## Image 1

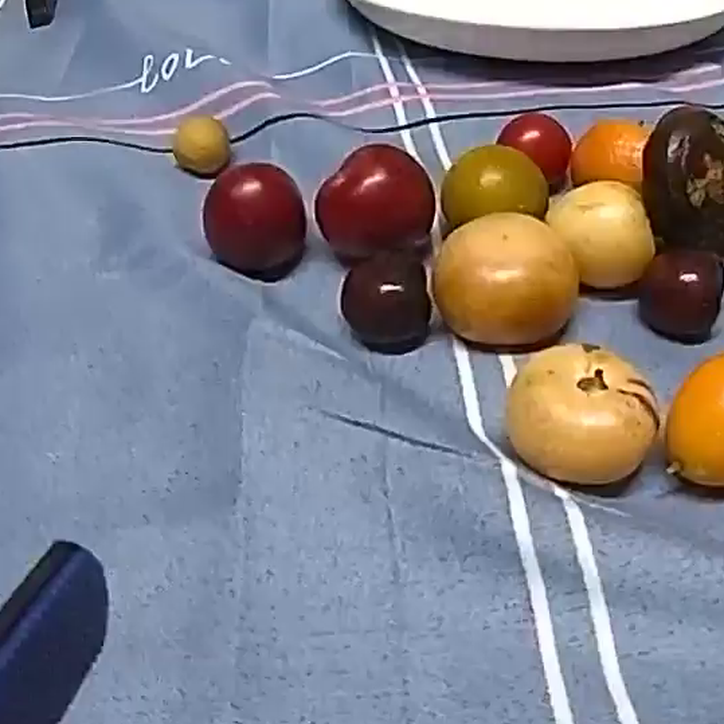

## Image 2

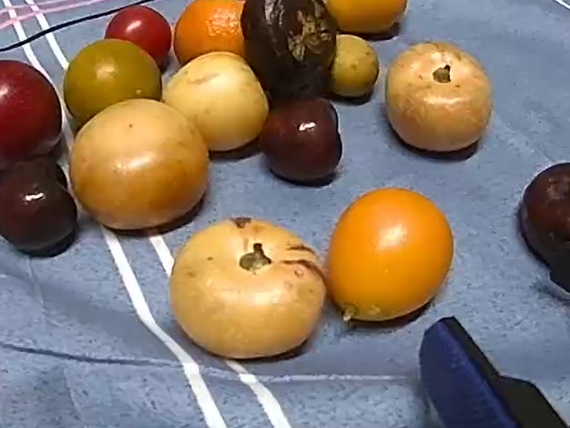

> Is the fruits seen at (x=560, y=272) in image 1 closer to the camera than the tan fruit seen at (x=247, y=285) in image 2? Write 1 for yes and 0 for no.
0
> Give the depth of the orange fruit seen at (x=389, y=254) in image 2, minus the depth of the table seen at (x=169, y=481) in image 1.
-8.4 cm
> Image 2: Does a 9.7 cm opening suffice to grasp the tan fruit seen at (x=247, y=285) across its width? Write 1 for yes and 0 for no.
1
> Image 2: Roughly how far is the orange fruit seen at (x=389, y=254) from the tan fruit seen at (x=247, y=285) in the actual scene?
3.9 cm
